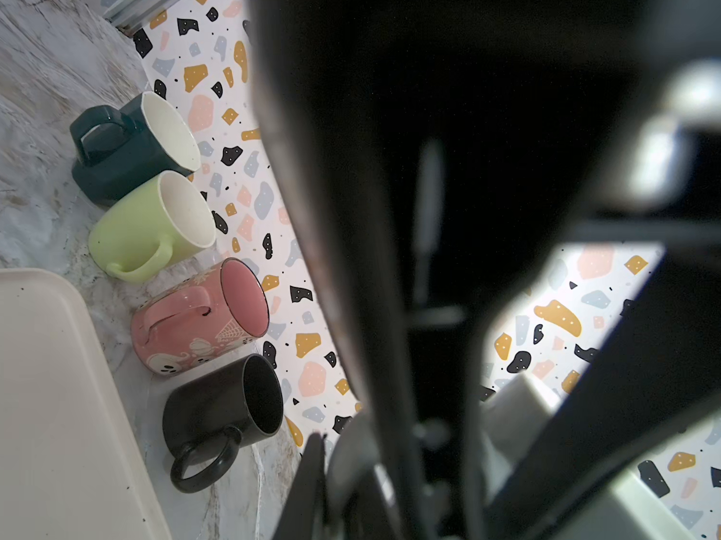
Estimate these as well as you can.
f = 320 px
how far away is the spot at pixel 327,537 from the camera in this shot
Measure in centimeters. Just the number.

7.0

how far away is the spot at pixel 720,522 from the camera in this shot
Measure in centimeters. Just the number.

55.2

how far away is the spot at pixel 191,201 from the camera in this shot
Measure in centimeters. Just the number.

35.1

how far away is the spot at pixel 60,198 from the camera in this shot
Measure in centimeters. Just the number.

29.7

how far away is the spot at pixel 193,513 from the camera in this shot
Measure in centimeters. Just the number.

31.5

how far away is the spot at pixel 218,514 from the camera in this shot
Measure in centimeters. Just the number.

34.6

